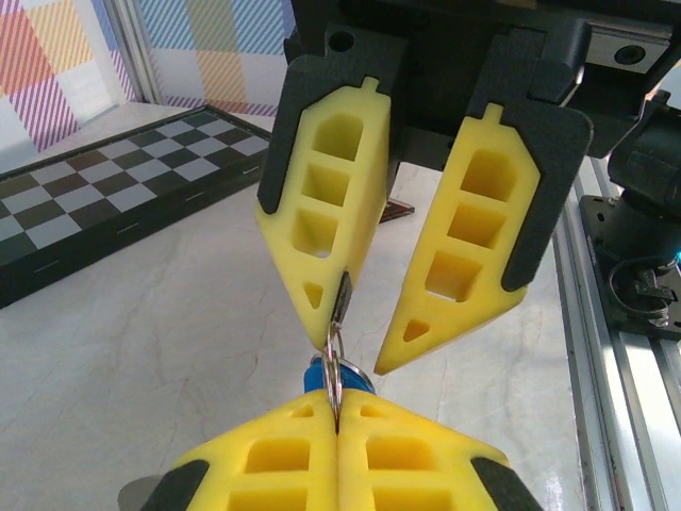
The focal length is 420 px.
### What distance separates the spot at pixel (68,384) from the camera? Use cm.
Depth: 32 centimetres.

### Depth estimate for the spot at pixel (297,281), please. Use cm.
10 centimetres or so.

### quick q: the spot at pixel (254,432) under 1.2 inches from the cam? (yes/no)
No

